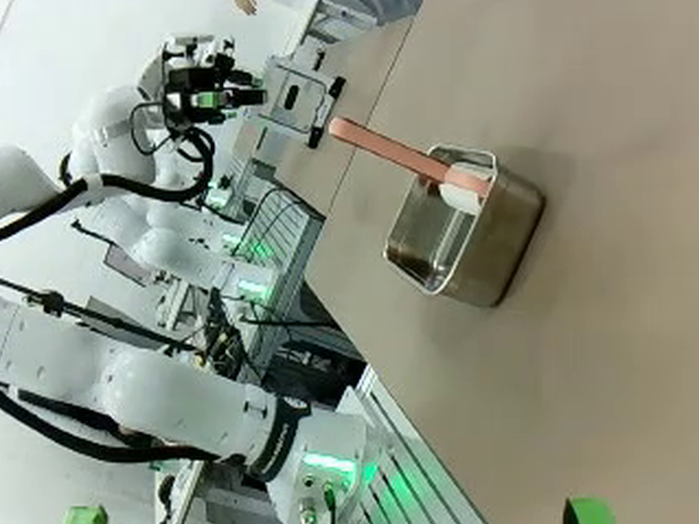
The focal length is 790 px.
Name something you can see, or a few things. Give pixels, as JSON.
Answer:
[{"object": "pan", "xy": [463, 229]}]

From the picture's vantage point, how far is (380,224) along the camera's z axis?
39.88 inches

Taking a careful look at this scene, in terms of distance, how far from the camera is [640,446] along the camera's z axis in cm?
42.6

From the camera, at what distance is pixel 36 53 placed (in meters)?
3.806

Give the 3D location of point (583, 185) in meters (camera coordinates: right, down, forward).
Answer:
(0.180, -0.060, 0.593)

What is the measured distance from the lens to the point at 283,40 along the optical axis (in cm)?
422.1

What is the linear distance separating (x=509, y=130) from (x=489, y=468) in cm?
34.4

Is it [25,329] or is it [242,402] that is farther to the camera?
[242,402]

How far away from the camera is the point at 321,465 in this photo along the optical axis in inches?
43.17

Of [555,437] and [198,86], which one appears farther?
[198,86]

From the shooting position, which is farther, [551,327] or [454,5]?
[454,5]

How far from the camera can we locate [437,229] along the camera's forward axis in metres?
0.790

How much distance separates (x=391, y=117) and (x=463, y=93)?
248mm

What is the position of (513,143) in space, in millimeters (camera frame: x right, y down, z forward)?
(156, -113, 738)

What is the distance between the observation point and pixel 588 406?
48.6 centimetres

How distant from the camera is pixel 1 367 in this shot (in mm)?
953

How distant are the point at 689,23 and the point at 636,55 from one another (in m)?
0.060

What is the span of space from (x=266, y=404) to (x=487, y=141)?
1.698ft
